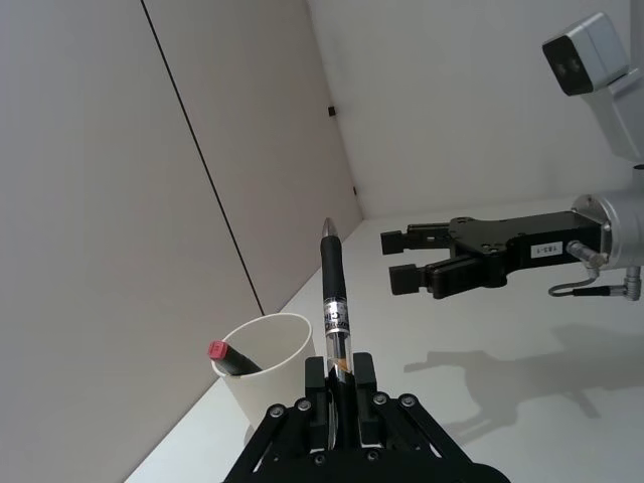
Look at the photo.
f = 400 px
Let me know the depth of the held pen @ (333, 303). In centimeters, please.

about 18.2 centimetres

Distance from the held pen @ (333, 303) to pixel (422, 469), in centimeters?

about 8.4 centimetres

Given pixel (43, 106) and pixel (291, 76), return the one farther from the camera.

pixel (291, 76)

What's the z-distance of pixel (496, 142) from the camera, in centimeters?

about 75.7 centimetres

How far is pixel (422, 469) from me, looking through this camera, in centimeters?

about 10.9 centimetres

